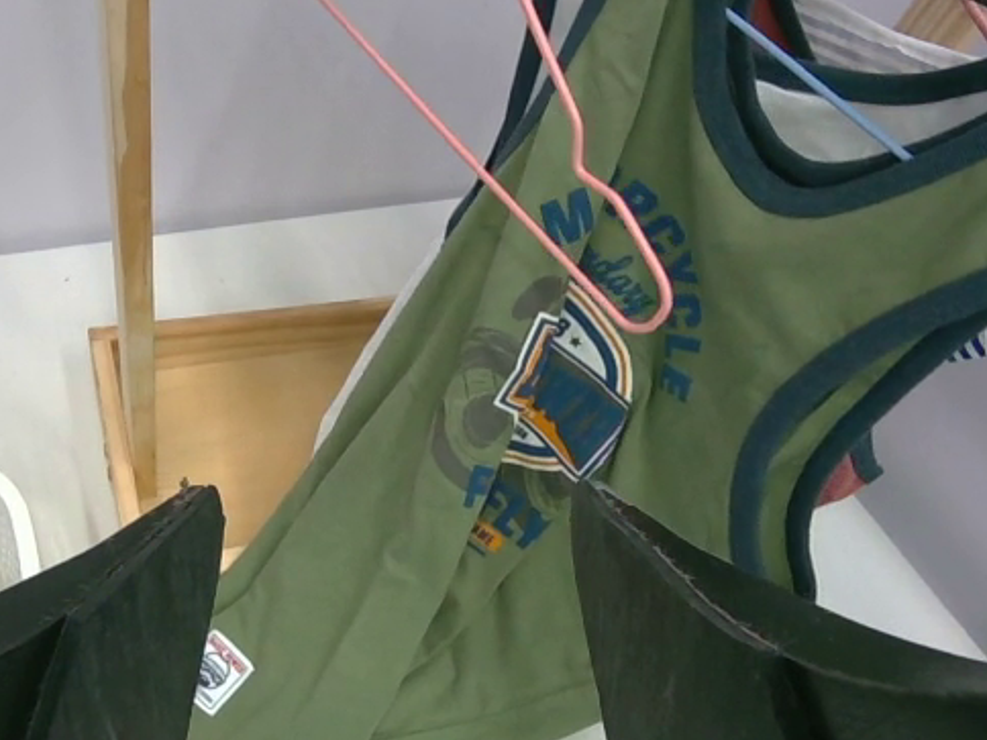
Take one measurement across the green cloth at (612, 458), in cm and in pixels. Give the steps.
Real span: about 28.2 cm
Edge pixels: (394, 327), (808, 576)
Apparent span = sqrt((808 - 394)^2 + (576 - 327)^2) = 483 px
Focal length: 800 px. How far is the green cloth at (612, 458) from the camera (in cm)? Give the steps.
Distance from the camera = focal length * real span / apparent span = 800 * 28.2 / 483 = 46.7 cm
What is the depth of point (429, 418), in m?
0.502
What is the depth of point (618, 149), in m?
0.432
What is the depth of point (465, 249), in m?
0.479
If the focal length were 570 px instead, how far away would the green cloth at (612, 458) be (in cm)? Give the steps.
Distance from the camera = focal length * real span / apparent span = 570 * 28.2 / 483 = 33.3 cm
